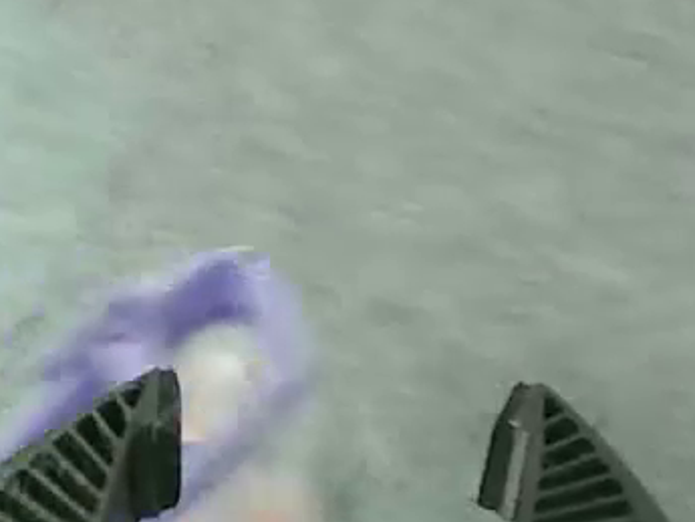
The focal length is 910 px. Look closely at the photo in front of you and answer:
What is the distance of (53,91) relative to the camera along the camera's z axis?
0.440 meters

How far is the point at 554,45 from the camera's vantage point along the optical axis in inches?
17.34

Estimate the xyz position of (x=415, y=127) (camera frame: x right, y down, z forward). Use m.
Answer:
(0.031, -0.061, 0.421)

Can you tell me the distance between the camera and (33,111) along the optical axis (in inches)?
17.10

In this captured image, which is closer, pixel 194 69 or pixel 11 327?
pixel 11 327

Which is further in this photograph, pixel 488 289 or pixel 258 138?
pixel 258 138

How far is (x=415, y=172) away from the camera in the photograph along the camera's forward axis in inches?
16.12

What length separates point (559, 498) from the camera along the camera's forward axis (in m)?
0.105

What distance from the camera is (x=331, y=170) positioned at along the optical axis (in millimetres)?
412

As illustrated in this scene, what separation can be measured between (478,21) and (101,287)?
0.222m

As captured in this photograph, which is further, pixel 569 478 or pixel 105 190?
pixel 105 190

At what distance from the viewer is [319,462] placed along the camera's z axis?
34.9cm

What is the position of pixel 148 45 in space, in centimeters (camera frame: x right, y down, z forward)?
(-10.1, -10.9, 45.2)

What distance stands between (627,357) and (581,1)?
0.185m

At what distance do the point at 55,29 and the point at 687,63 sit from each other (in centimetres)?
30.8

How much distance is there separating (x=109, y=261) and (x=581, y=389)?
20.2 cm

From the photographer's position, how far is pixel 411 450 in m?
0.350
